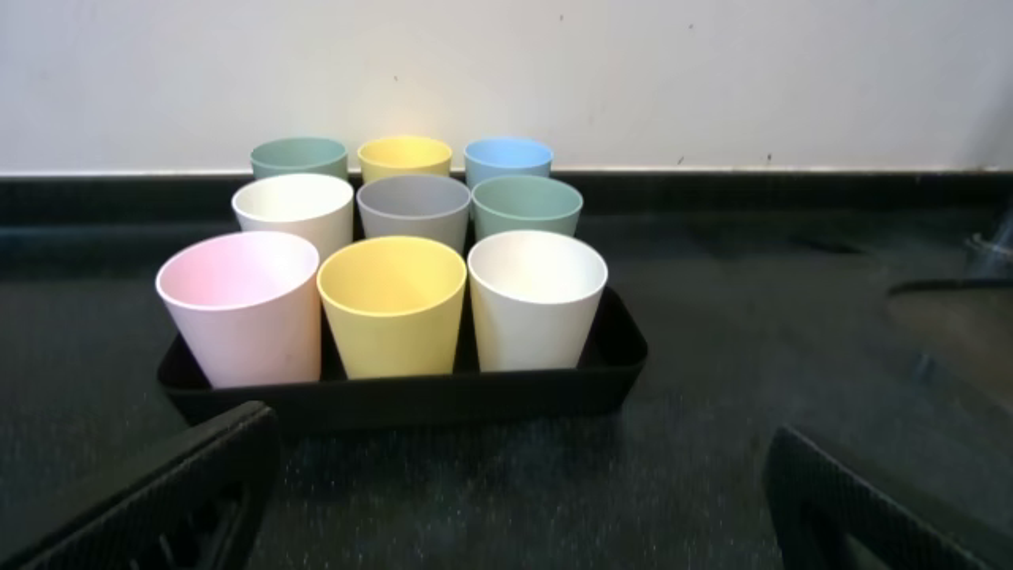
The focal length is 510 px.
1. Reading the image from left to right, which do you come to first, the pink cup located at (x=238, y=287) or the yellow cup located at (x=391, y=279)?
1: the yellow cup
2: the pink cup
2
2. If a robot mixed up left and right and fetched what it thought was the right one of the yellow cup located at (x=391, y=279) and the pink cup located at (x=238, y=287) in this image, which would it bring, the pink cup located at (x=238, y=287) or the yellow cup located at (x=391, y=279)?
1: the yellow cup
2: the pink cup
2
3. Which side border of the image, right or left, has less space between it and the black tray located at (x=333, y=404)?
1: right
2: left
2
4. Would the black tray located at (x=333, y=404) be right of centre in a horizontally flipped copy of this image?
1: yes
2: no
1
